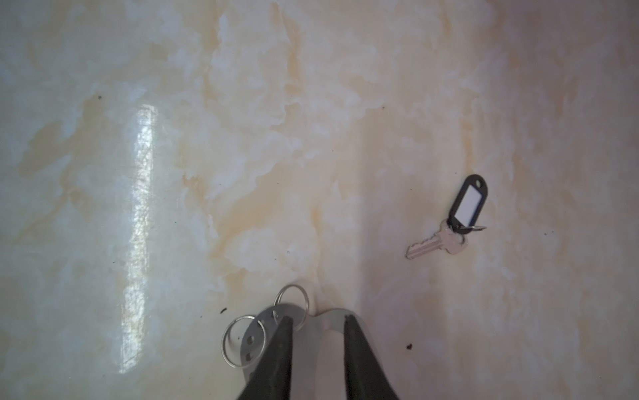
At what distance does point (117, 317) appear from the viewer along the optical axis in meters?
0.116

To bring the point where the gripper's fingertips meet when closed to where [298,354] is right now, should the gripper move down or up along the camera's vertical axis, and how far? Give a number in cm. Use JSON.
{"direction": "down", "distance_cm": 3.7}

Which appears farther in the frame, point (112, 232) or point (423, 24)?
point (423, 24)

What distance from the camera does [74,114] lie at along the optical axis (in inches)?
4.61

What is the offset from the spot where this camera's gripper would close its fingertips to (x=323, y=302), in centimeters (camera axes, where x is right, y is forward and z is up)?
(0.5, 4.8, -1.0)

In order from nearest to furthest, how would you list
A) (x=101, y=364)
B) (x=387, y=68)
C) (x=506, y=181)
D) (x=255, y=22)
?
(x=101, y=364) < (x=255, y=22) < (x=387, y=68) < (x=506, y=181)

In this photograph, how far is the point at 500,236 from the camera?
0.592 ft

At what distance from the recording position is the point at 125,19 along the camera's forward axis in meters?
0.126

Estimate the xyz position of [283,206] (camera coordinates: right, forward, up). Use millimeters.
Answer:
(-22, 140, -3)

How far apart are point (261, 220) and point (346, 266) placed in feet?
0.202

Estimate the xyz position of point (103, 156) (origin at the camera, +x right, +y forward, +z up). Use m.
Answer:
(-0.114, 0.119, 0.022)

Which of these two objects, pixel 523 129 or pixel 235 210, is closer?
pixel 235 210

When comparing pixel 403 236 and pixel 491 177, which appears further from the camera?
pixel 491 177

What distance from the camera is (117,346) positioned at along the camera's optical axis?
11.5cm

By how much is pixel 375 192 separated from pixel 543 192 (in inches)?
6.40

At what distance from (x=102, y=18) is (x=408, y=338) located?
10.23 inches

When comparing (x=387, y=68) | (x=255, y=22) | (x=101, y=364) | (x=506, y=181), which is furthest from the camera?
(x=506, y=181)

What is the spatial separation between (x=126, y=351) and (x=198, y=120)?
0.399 feet

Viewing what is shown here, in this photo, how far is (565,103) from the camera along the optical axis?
0.688 ft

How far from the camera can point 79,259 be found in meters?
0.114

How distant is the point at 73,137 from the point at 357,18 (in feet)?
0.612

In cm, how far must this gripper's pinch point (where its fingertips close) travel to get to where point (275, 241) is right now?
5.7

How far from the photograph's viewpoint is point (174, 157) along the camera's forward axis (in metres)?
0.127

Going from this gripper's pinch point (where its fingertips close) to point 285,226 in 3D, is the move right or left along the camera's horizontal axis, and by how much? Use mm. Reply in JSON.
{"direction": "left", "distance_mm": 19}

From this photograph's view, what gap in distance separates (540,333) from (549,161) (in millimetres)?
138

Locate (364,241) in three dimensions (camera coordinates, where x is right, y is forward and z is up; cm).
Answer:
(3.2, 15.2, -2.5)

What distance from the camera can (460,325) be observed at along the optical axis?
16.6cm
